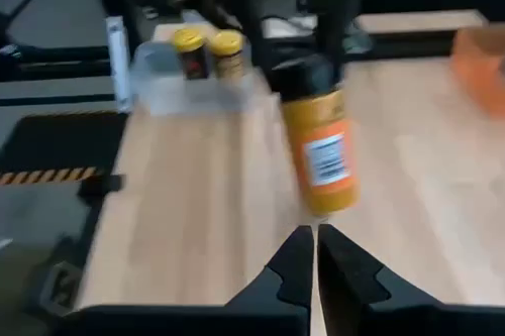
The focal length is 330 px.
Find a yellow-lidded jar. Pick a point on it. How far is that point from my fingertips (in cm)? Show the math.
Where the fingertips would meet: pixel (313, 235), depth ≈ 10.9 cm
Yellow-lidded jar: pixel (189, 38), depth ≈ 46.9 cm
Forward = object depth - fingertip depth = 46.9 - 10.9 = 36.0 cm
Right of the fingertips ≈ -14.3 cm
Down from the fingertips ≈ -22.3 cm
Total distance = √(forward² + right² + down²) = √(36.0² + (-14.3)² + (-22.3)²) = 44.7 cm
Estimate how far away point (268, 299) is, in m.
0.06
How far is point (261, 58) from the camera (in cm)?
22.4
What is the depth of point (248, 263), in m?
0.38
